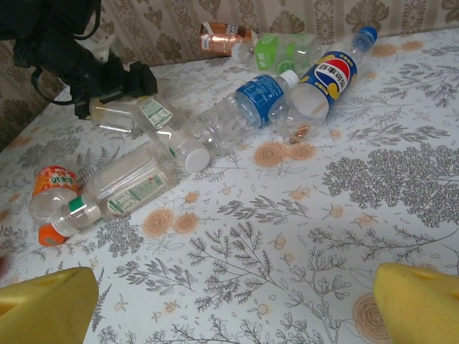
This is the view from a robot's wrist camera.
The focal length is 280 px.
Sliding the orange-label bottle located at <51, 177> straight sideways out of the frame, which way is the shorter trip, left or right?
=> left
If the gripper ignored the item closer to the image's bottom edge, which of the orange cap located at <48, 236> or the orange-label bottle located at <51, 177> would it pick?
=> the orange-label bottle
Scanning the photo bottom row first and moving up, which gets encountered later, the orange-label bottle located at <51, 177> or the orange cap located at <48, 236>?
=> the orange-label bottle
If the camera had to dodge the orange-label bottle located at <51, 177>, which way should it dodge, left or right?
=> right
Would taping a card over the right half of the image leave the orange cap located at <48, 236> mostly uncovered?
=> yes
